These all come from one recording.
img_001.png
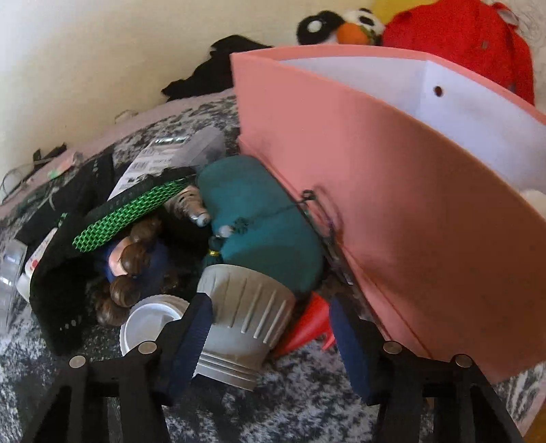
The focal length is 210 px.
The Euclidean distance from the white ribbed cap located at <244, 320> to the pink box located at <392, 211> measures 3.4 in.
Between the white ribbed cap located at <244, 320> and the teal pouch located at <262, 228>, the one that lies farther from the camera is the teal pouch.
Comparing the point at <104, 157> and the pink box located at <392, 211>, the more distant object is the point at <104, 157>.
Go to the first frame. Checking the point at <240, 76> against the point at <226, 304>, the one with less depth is the point at <226, 304>.
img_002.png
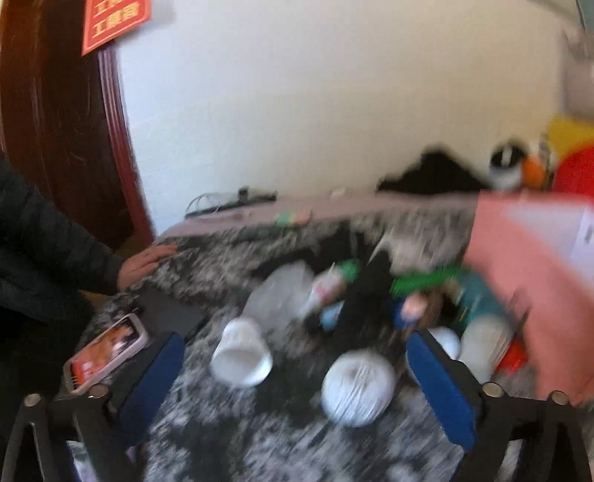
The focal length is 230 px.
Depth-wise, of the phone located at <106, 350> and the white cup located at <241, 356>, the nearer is the white cup.
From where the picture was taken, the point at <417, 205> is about 23.2 in away.
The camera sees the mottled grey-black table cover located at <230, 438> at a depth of 7.8 in.
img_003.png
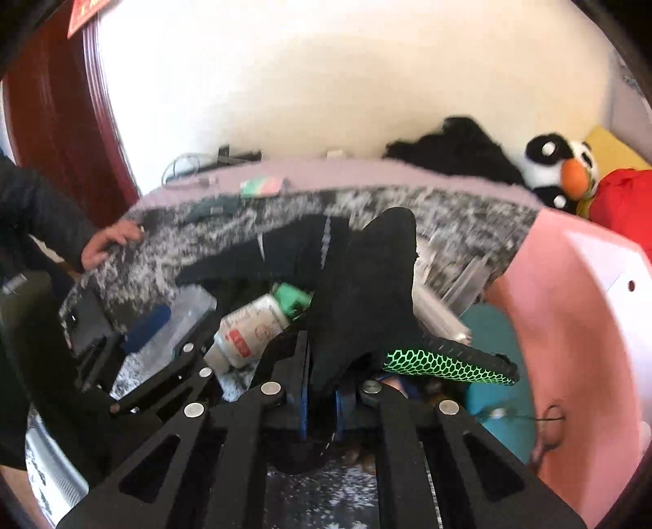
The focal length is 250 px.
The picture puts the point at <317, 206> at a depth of 13.9 in.
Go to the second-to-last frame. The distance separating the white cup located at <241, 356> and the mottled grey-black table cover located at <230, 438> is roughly 3.4 in.
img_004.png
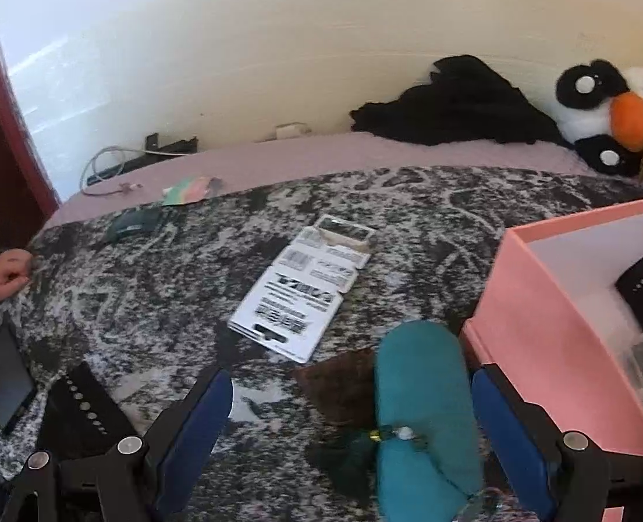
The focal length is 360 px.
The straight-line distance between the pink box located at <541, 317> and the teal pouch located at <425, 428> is 3.8 in.
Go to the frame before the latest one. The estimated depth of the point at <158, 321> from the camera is 6.6 in.
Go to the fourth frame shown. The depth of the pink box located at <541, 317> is 6.4 in.
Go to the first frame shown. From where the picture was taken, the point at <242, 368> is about 4.3 in away.
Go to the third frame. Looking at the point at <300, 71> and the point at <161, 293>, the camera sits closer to the point at <161, 293>.
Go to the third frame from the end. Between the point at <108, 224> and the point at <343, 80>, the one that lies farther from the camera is the point at <108, 224>.
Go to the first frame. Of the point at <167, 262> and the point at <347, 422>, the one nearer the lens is the point at <347, 422>.
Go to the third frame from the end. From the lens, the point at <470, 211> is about 20.8 in away.
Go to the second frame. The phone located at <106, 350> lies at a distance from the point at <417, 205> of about 27.4 in.
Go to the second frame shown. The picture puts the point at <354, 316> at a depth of 10.9 in.
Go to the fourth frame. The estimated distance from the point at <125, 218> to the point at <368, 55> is 18.3 in.
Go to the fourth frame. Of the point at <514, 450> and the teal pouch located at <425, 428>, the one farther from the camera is the teal pouch located at <425, 428>.
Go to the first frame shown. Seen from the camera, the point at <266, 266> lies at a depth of 5.6 in.
